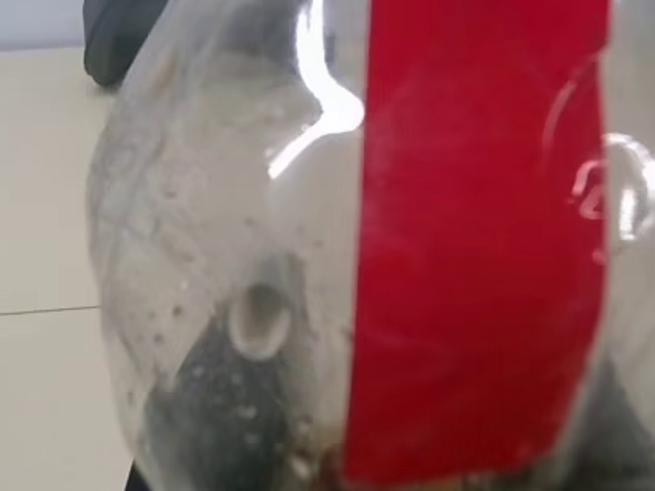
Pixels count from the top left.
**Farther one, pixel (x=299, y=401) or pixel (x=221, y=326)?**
Pixel (x=221, y=326)

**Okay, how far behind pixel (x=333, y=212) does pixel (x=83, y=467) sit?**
Roughly 0.032 meters

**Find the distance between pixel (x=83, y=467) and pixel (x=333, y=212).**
Roughly 0.120 meters

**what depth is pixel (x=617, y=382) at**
Roughly 0.148 meters

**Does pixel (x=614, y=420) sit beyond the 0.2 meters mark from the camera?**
No

